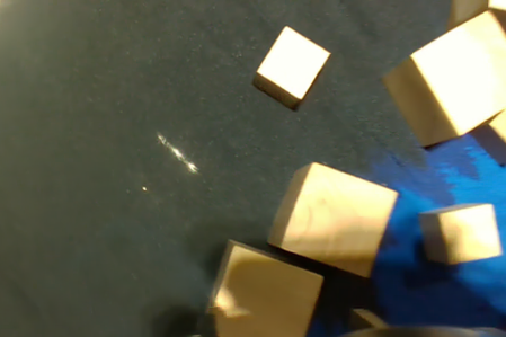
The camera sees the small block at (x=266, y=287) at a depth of 27 cm.
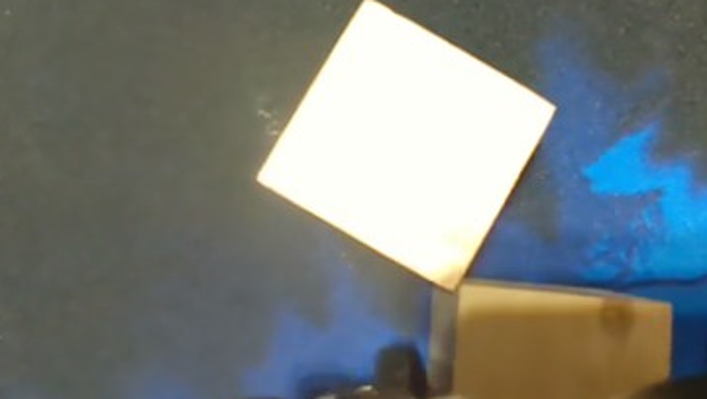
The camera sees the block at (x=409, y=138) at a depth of 20 cm.
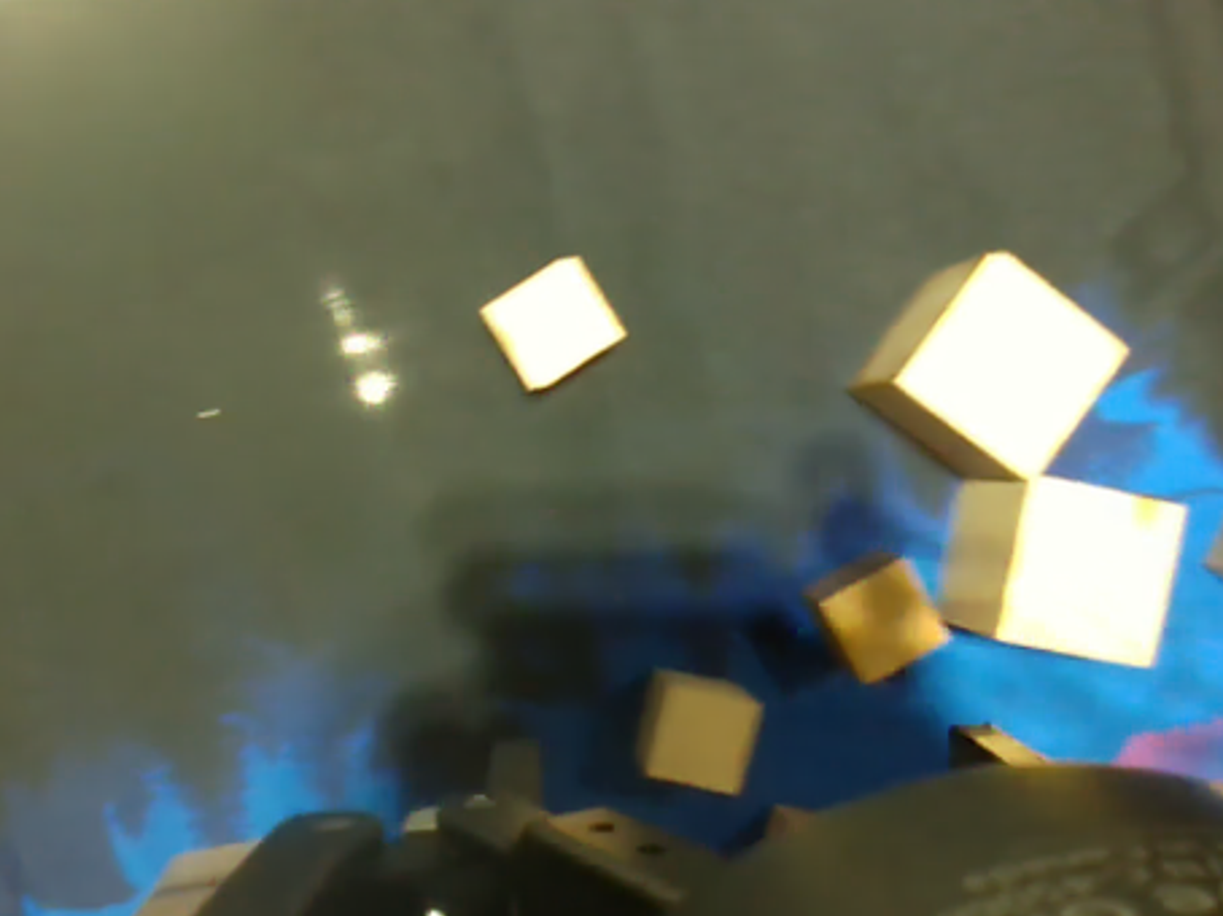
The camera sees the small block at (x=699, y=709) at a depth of 38 cm.
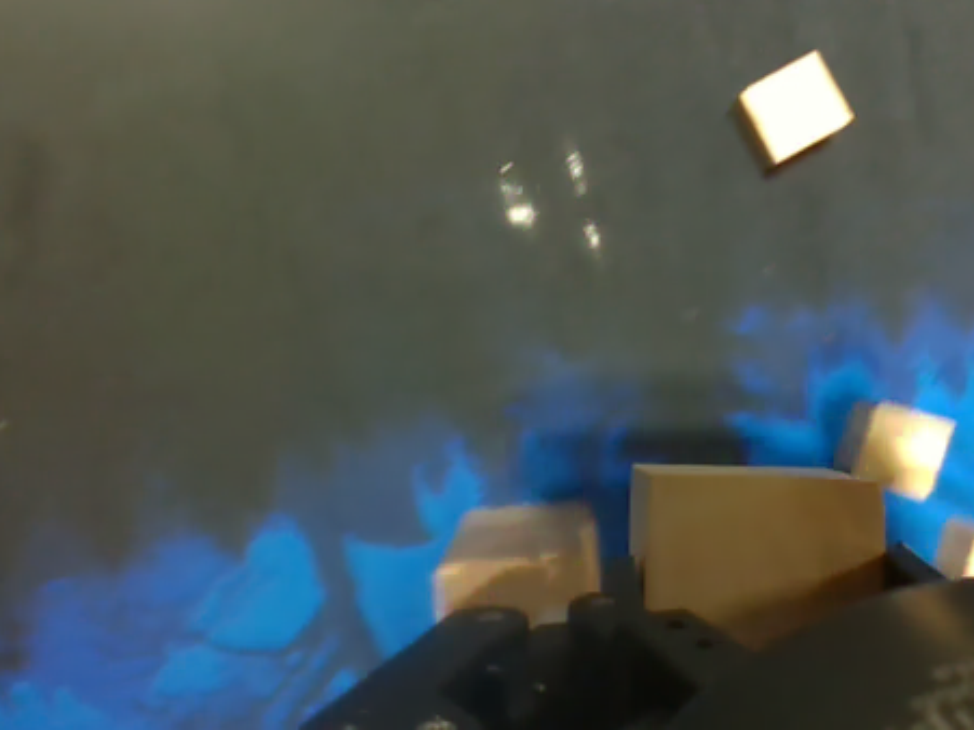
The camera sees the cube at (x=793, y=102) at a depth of 37 cm.
